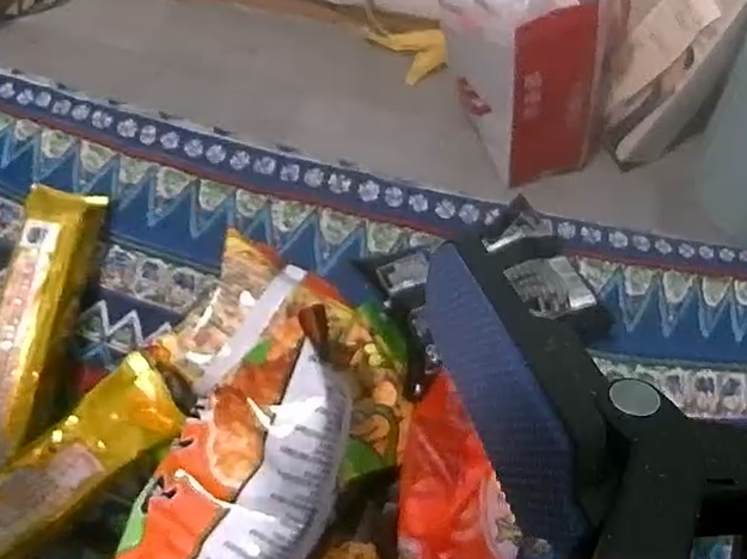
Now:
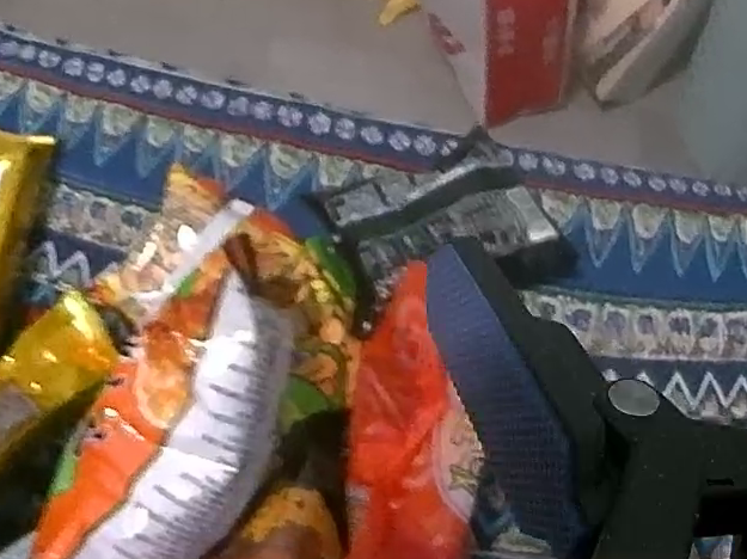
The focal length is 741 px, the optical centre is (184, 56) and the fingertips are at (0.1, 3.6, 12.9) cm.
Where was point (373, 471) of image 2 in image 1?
[424, 525]
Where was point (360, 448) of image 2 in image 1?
[410, 503]
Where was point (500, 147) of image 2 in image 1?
[540, 216]
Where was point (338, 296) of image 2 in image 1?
[390, 360]
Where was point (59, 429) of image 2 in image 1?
[119, 486]
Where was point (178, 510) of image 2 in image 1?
out of view
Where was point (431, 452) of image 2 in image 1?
[478, 506]
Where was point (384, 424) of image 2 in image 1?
[433, 481]
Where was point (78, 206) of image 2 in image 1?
[130, 265]
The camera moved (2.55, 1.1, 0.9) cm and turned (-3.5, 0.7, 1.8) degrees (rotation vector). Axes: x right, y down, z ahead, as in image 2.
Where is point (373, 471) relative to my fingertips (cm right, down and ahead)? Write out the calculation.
Same point in image 1: (424, 525)
Lens distortion: too large to triangulate
Depth ~ 24.0 cm
Right of the camera ~ 7.1 cm
Down from the camera ~ 15.6 cm
Offset = (right, down, depth) - fingertips = (7.1, 15.6, 24.0) - (0.1, 3.6, 12.9) = (7.0, 12.0, 11.1) cm
Between the fingers? no
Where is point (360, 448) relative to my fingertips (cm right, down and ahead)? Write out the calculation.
Same point in image 1: (410, 503)
Lens distortion: too large to triangulate
Depth ~ 24.9 cm
Right of the camera ~ 6.7 cm
Down from the camera ~ 15.0 cm
Offset = (right, down, depth) - fingertips = (6.7, 15.0, 24.9) - (0.1, 3.6, 12.9) = (6.6, 11.4, 12.0) cm
Between the fingers? no
